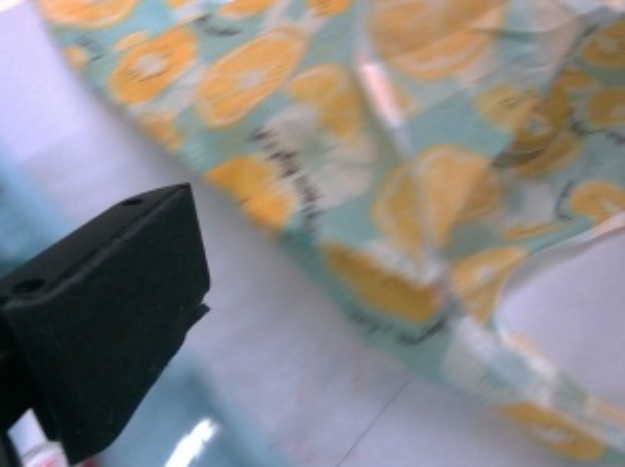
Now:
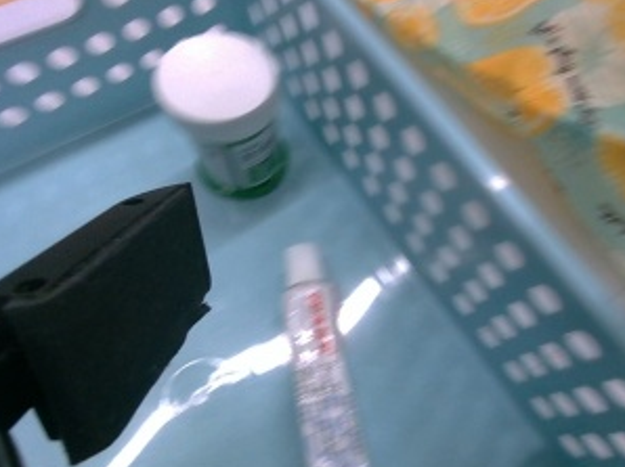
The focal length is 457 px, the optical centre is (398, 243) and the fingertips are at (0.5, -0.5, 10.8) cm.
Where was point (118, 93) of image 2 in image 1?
out of view
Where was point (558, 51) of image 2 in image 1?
[279, 155]
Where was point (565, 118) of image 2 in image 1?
[288, 227]
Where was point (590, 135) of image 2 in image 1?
[311, 244]
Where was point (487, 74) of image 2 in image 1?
[219, 184]
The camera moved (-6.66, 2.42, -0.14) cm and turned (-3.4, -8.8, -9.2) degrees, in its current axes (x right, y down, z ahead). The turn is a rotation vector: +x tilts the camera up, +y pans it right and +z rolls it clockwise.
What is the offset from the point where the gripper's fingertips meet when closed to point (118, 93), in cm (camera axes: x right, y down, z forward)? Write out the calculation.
Match in image 1: out of view, so can't triangulate
Depth by eye ~ 19.9 cm
Right of the camera = (x - centre x) * depth / focal length = (118 - 398) * 19.9 / 457 = -12.2 cm
Down from the camera = (y - centre y) * depth / focal length = (93 - 243) * 19.9 / 457 = -6.5 cm
From the fingertips = (right, down, depth) - fingertips = (-12.2, -6.5, 19.9) - (0.5, -0.5, 10.8) = (-12.7, -6.0, 9.1) cm
Would closing now pinch that exact spot? no
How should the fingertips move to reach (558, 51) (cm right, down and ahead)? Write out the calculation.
Match in image 1: (279, 155)
Lens distortion: small
With the camera's turn undone = (279, 155) rotated by (3.4, 8.8, 9.2) degrees = (368, 117)
Parallax in x = 368 - 558 = -190 px
Pixels from centre = 368 - 398 = -30 px
Depth = (focal length * move right - pixels from centre * move ahead) / parallax = (457 * (-6.66) - (-30) * (-0.14)) / (-190) = (-3043.62 - 4.2) / (-190) = -3047.82 / (-190) = 16.0 cm
Right of the camera = (x - centre x) * depth / focal length = (558 - 398) * 16.0 / 457 = 5.6 cm
Down from the camera = (y - centre y) * depth / focal length = (51 - 243) * 16.0 / 457 = -6.7 cm
From the fingertips = (right, down, depth) - fingertips = (5.6, -6.7, 16.0) - (0.5, -0.5, 10.8) = (5.1, -6.2, 5.2) cm
Would closing now pinch that exact spot? no
